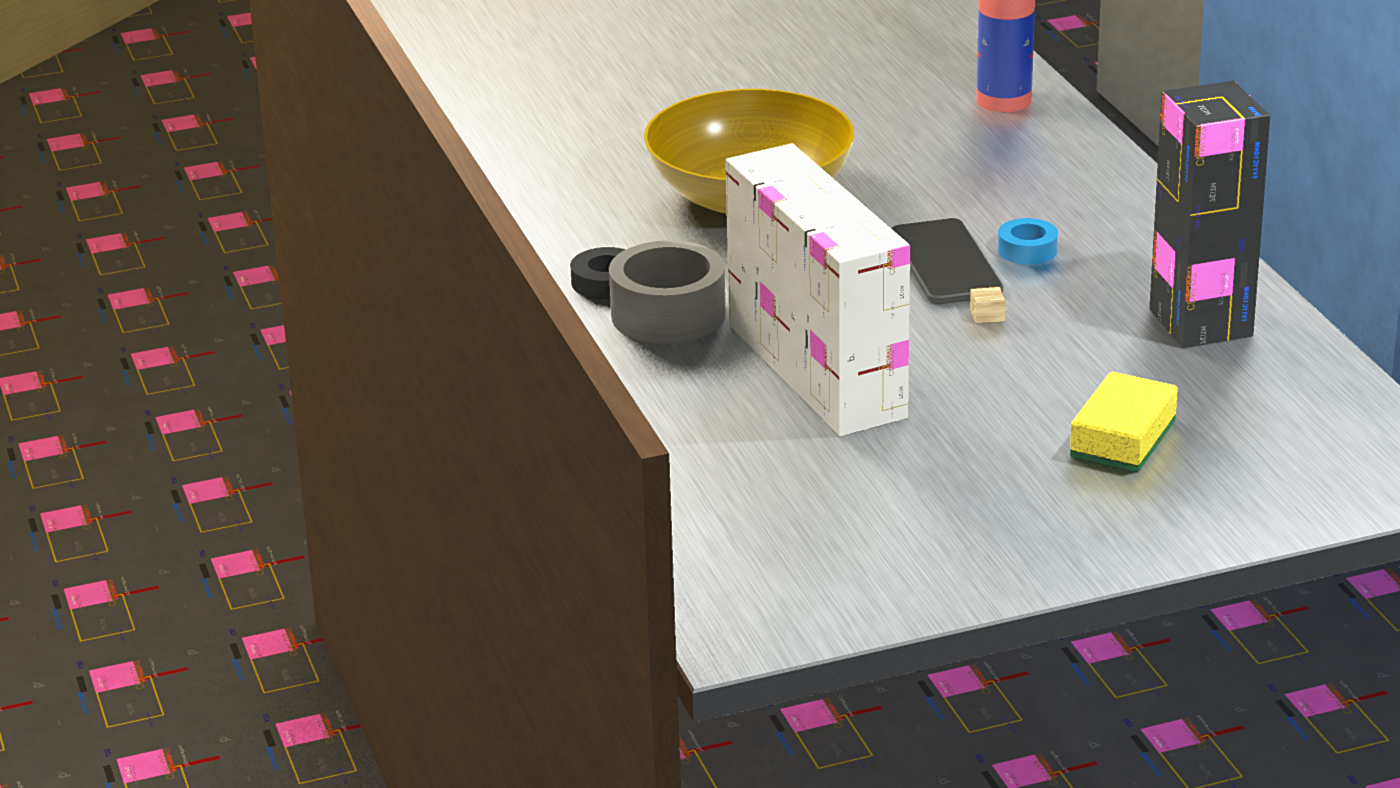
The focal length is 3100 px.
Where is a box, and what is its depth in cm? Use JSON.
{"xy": [1208, 213], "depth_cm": 259.0}
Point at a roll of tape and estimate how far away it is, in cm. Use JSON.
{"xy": [1028, 241], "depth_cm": 278.6}
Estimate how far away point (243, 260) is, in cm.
455.0
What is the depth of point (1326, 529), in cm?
240.5
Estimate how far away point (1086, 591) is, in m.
2.340
